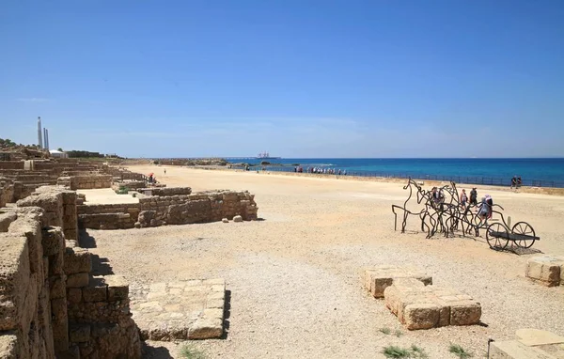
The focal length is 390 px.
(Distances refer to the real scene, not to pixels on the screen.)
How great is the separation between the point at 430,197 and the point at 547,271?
637cm

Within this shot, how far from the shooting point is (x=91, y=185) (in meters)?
26.2

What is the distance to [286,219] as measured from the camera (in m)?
18.1

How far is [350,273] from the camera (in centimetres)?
1001

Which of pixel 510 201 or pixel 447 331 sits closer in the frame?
pixel 447 331

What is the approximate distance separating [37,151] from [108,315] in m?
46.7

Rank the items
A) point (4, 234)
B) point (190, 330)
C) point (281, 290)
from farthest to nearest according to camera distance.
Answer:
point (281, 290) > point (190, 330) > point (4, 234)

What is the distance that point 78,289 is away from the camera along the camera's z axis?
5.47 meters

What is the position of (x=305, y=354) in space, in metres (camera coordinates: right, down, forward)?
(0.37, 2.69, 6.03)

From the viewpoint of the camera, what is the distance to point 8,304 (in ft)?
8.82

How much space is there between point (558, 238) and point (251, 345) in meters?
13.5

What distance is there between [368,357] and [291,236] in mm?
8376

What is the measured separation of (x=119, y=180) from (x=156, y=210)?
12464 mm

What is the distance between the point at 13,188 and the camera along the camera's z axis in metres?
16.1

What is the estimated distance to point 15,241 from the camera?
3.59 metres

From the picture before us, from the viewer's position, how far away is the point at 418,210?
22.0 metres

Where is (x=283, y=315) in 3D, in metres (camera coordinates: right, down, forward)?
(0.03, 2.56, 7.39)

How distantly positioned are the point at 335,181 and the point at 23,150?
33.9m

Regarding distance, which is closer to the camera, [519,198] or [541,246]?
[541,246]

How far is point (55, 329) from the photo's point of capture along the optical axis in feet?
16.2

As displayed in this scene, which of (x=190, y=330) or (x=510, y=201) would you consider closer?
(x=190, y=330)

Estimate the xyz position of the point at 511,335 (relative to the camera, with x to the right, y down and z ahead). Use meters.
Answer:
(3.92, 2.67, 6.69)

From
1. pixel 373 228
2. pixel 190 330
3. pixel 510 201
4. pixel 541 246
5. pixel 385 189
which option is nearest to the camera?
pixel 190 330
